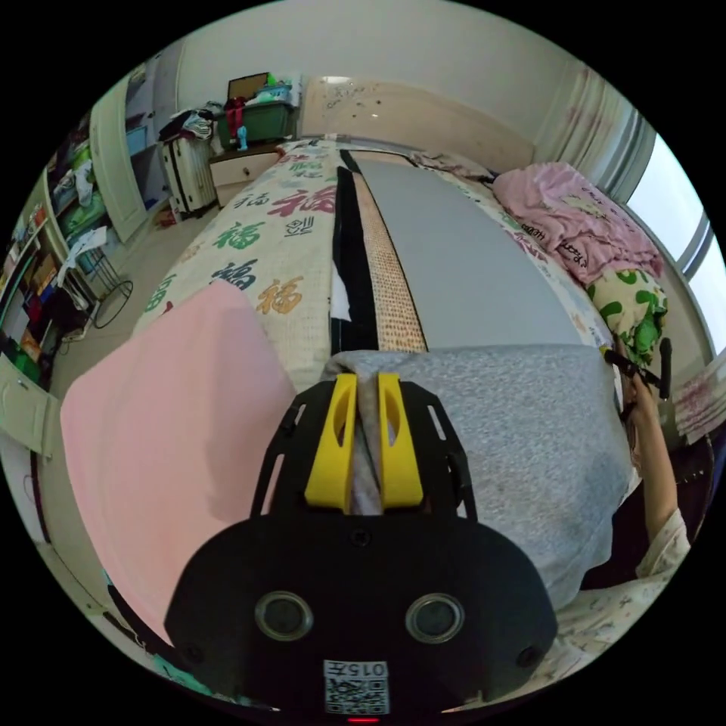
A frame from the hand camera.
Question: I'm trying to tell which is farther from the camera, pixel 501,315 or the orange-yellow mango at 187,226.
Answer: The camera can't see the orange-yellow mango from here.

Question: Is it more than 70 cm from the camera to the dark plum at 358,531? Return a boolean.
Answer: I can't answer that: there isn't a dark plum in the photo.

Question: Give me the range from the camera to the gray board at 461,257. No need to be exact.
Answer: Somewhere near 40 cm.

